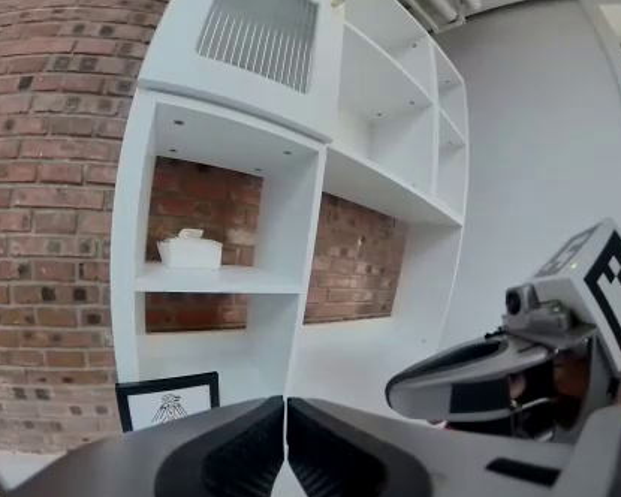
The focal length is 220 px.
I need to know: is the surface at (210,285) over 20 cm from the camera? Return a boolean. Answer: True
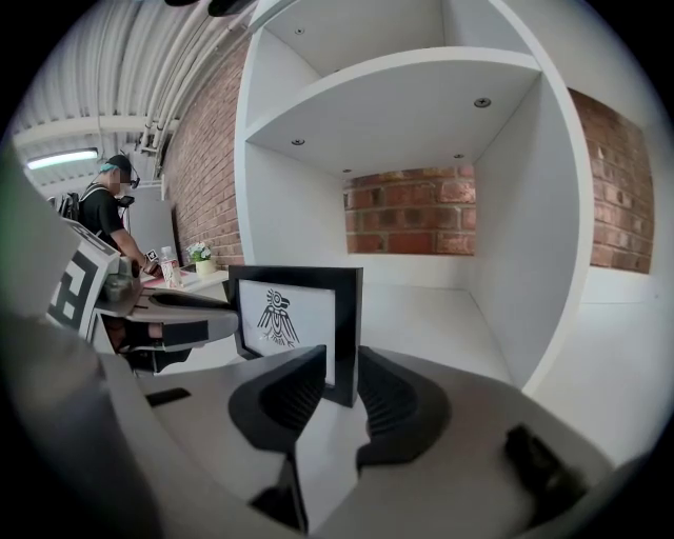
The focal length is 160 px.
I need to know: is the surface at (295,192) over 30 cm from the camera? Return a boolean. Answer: False
